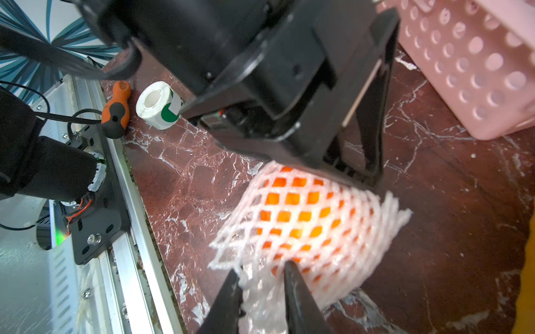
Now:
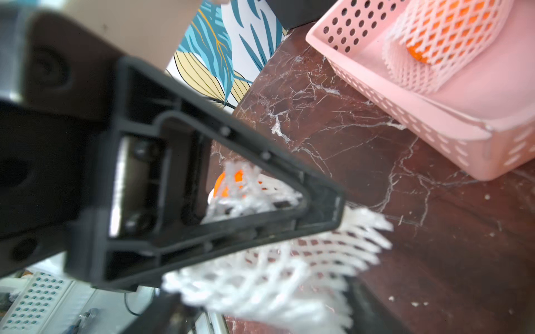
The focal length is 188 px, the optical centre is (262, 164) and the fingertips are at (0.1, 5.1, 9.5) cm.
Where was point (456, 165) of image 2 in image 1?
[458, 118]
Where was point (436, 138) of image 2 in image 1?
[465, 82]
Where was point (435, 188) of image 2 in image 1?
[428, 139]
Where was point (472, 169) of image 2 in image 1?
[479, 126]
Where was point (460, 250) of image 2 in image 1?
[435, 200]
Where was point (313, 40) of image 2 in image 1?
out of view
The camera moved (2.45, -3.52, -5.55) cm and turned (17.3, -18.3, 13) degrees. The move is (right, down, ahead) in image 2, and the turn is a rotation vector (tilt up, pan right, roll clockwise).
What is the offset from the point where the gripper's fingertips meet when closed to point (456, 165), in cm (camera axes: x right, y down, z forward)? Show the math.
Match in image 1: (458, 118)
Lens distortion: small
With the camera's turn undone = (458, 118) rotated by (-17.3, 18.3, -13) degrees = (601, 97)
Disparity in x = 601 - 456 = 145 px
Pixels from centre = 601 - 262 = 339 px
Depth = (focal length * move right - pixels from centre * move ahead) / disparity = (188 * 2.45 - 339 * (-5.55)) / 145 = (460.6 - (-1881.45)) / 145 = 2342.05 / 145 = 16.2 cm
Right of the camera = (x - centre x) * depth / focal length = (456 - 262) * 16.2 / 188 = 16.7 cm
Down from the camera = (y - centre y) * depth / focal length = (165 - 164) * 16.2 / 188 = 0.1 cm
From the fingertips = (right, down, depth) - fingertips = (16.7, 0.1, 16.2) - (0.1, 5.1, 9.5) = (16.6, -5.0, 6.7) cm
Between the fingers? no
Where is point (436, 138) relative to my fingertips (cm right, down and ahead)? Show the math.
Match in image 1: (465, 82)
Lens distortion: small
With the camera's turn undone = (465, 82) rotated by (-17.3, 18.3, -13) degrees = (578, 55)
Disparity in x = 578 - 436 = 142 px
Pixels from centre = 578 - 262 = 316 px
Depth = (focal length * move right - pixels from centre * move ahead) / disparity = (188 * 2.45 - 316 * (-5.55)) / 142 = (460.6 - (-1753.8)) / 142 = 2214.4 / 142 = 15.6 cm
Right of the camera: about 14.5 cm
Down from the camera: about -2.0 cm
From the fingertips = (right, down, depth) - fingertips = (14.5, -2.0, 15.6) - (0.1, 5.1, 9.5) = (14.4, -7.1, 6.1) cm
Between the fingers? no
